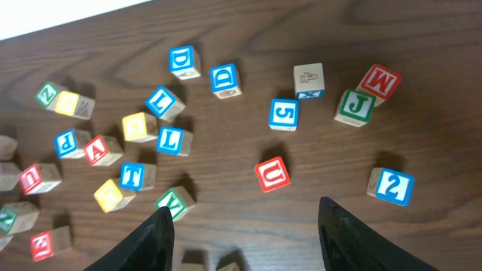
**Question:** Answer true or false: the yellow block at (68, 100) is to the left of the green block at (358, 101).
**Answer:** true

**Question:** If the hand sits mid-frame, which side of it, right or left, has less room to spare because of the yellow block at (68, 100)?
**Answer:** left

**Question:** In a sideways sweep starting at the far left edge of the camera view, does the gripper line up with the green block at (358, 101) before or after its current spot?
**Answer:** after

